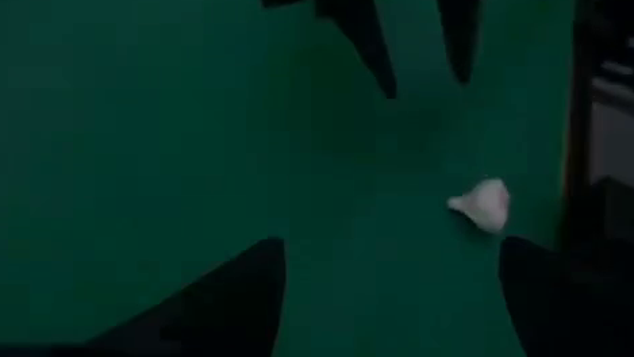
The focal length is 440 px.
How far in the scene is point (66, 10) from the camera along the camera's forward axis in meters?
0.376

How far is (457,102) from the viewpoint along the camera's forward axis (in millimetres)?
364

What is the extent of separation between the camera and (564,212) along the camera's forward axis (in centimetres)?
32.1

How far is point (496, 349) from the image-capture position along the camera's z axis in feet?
0.886

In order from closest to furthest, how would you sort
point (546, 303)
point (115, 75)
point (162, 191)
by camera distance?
point (546, 303), point (162, 191), point (115, 75)

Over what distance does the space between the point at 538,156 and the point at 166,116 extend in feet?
0.963

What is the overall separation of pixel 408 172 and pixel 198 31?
212 millimetres

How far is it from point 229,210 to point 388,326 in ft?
0.429

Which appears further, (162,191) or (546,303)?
(162,191)

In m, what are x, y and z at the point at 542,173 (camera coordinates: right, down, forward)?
(0.182, -0.004, 0.337)

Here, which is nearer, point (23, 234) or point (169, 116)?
point (23, 234)

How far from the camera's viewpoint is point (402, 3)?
16.43 inches

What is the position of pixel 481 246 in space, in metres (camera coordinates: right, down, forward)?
(0.118, 0.049, 0.303)

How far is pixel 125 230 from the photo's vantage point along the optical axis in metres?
0.292

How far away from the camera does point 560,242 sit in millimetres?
310

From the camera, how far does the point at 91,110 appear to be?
333 millimetres

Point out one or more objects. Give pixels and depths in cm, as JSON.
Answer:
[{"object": "bulb", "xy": [483, 204], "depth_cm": 29.5}]

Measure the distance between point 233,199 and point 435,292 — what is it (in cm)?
15.1
